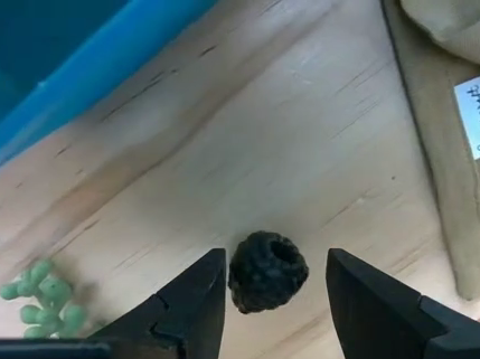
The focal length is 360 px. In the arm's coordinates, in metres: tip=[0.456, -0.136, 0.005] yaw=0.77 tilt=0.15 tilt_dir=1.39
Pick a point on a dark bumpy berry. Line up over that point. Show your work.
Dark bumpy berry: at (267, 266)
Spot straight below the gripper: (283, 267)
Offset right in the image ~ -0.006 m
Offset up in the image ~ 0.001 m
Image right, in the arm's axes = (cos(yaw), sin(yaw)) = (cos(0.77), sin(0.77)) = (0.718, 0.696)
Image up, in the arm's axes = (-sin(yaw), cos(yaw)) = (-0.696, 0.718)
Move = offset right * image right + offset up * image up = -0.006 * (0.718, 0.696) + 0.001 * (-0.696, 0.718) = (-0.005, -0.003) m
Target = tip + move = (0.456, -0.136) + (-0.005, -0.003) = (0.451, -0.139) m
Distance to move = sqrt((-0.005)**2 + (-0.003)**2) = 0.006 m
Lined up before moving (within 0.02 m)? 0.006 < 0.02, so yes
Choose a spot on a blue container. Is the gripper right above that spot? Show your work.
Blue container: at (5, 65)
Spot straight below the gripper: (283, 267)
Offset right in the image ~ -0.076 m
Offset up in the image ~ 0.058 m
Image right, in the arm's axes = (cos(yaw), sin(yaw)) = (cos(0.77), sin(0.77)) = (0.718, 0.696)
Image up, in the arm's axes = (-sin(yaw), cos(yaw)) = (-0.696, 0.718)
Move = offset right * image right + offset up * image up = -0.076 * (0.718, 0.696) + 0.058 * (-0.696, 0.718) = (-0.095, -0.011) m
Target = tip + move = (0.456, -0.136) + (-0.095, -0.011) = (0.361, -0.147) m
Distance to move = sqrt((-0.095)**2 + (-0.011)**2) = 0.096 m
Lined up (within 0.02 m)? 0.096 >= 0.02, so no
